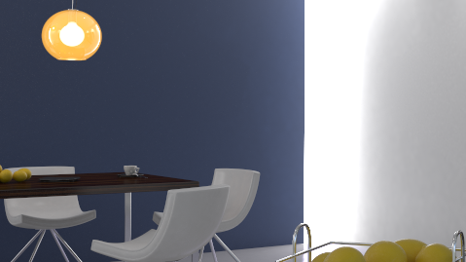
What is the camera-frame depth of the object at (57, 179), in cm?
522.1
